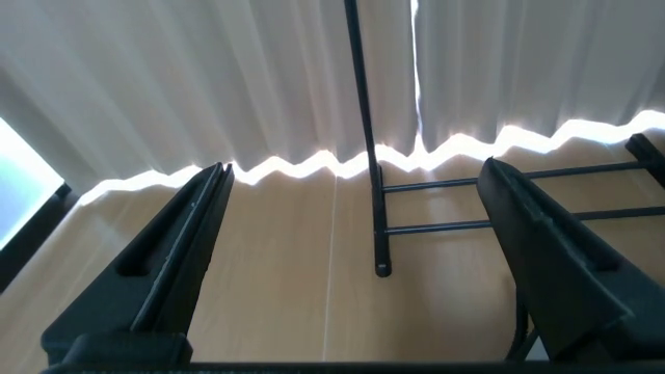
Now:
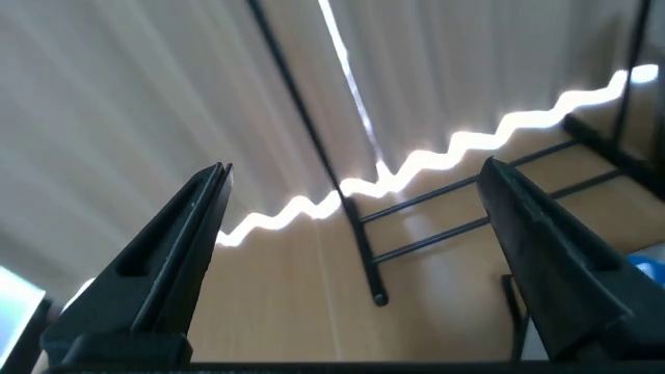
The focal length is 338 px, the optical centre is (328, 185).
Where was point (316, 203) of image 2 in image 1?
[341, 161]
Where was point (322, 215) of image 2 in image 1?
[345, 175]
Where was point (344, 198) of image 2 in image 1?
[374, 163]
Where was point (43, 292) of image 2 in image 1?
[62, 180]
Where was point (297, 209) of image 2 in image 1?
[321, 163]
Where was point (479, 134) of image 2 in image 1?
[533, 133]
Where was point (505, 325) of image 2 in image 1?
[506, 329]
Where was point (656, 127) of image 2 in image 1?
out of view
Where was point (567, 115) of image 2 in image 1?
[634, 136]
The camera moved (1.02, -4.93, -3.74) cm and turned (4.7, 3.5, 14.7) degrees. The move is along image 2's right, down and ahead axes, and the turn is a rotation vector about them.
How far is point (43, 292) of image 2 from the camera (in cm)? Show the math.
In image 1: (62, 180)
Lens distortion: small
With the camera's turn undone = (62, 180) rotated by (-4.7, -3.5, -14.7) degrees = (36, 283)
Parallax in y = 283 − 292 = -9 px, too small to triangulate
Estimated depth ≈ 127.0 cm
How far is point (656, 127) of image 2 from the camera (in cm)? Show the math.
In image 1: out of view, so can't triangulate
Estimated depth ≈ 81.5 cm
